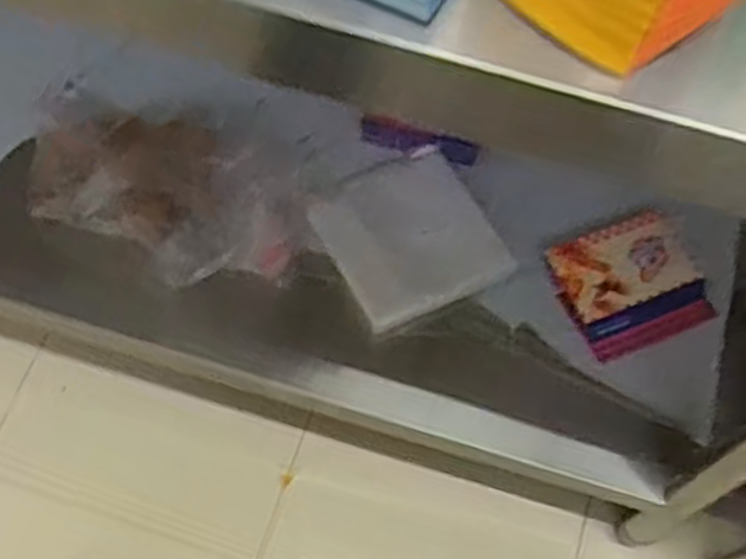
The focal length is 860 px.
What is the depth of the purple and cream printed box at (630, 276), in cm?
108.1
